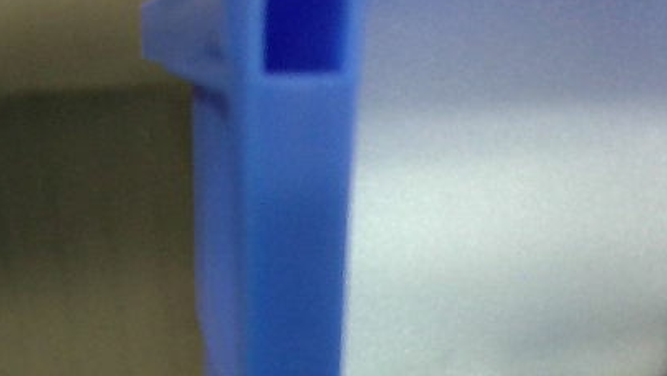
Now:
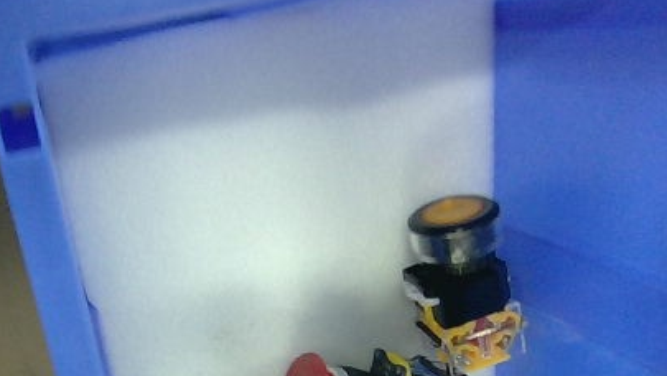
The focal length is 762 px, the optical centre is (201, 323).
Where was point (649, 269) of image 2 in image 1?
out of view
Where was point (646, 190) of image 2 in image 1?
out of view
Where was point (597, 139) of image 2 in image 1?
out of view
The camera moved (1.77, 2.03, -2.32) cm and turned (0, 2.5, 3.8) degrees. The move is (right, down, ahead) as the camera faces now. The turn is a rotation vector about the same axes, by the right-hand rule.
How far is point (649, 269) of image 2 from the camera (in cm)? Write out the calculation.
Match in image 1: out of view, so can't triangulate
Estimated depth ≈ 27.3 cm
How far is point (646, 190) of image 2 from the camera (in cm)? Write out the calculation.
Match in image 1: out of view, so can't triangulate
Estimated depth ≈ 26.7 cm
